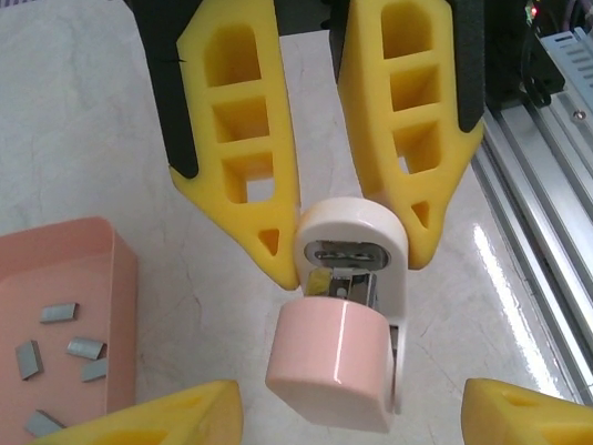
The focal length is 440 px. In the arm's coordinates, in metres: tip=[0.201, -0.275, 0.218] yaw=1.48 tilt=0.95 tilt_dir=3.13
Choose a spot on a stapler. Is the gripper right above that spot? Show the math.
Stapler: pixel (333, 360)
Where the gripper would land: (351, 403)
Offset right in the picture: about -0.002 m
Offset up in the picture: about 0.006 m
Picture right, in the arm's axes = (cos(yaw), sin(yaw)) = (cos(1.48), sin(1.48)) = (0.091, 0.996)
Picture up, in the arm's axes = (-sin(yaw), cos(yaw)) = (-0.996, 0.091)
Move = offset right * picture right + offset up * picture up = -0.002 * (0.091, 0.996) + 0.006 * (-0.996, 0.091) = (-0.006, -0.001) m
New position = tip + move = (0.201, -0.275) + (-0.006, -0.001) = (0.195, -0.276) m
Length of the move = sqrt((-0.006)^2 + (-0.001)^2) = 0.006 m
Lined up (within 0.02 m)? 0.006 < 0.02, so yes
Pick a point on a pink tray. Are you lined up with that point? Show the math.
Pink tray: pixel (122, 316)
Where the gripper would land: (351, 403)
Offset right in the picture: about -0.180 m
Offset up in the picture: about 0.083 m
Picture right, in the arm's axes = (cos(yaw), sin(yaw)) = (cos(1.48), sin(1.48)) = (0.091, 0.996)
Picture up, in the arm's axes = (-sin(yaw), cos(yaw)) = (-0.996, 0.091)
Move = offset right * picture right + offset up * picture up = -0.180 * (0.091, 0.996) + 0.083 * (-0.996, 0.091) = (-0.099, -0.172) m
New position = tip + move = (0.201, -0.275) + (-0.099, -0.172) = (0.102, -0.447) m
Length of the move = sqrt((-0.099)^2 + (-0.172)^2) = 0.198 m
Lined up (within 0.02 m)? 0.198 >= 0.02, so no
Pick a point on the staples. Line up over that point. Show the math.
Staples: pixel (84, 347)
Where the gripper would land: (351, 403)
Offset right in the picture: about -0.216 m
Offset up in the picture: about 0.067 m
Picture right, in the arm's axes = (cos(yaw), sin(yaw)) = (cos(1.48), sin(1.48)) = (0.091, 0.996)
Picture up, in the arm's axes = (-sin(yaw), cos(yaw)) = (-0.996, 0.091)
Move = offset right * picture right + offset up * picture up = -0.216 * (0.091, 0.996) + 0.067 * (-0.996, 0.091) = (-0.086, -0.209) m
New position = tip + move = (0.201, -0.275) + (-0.086, -0.209) = (0.115, -0.484) m
Length of the move = sqrt((-0.086)^2 + (-0.209)^2) = 0.226 m
Already lined up (within 0.02 m)? 0.226 >= 0.02, so no
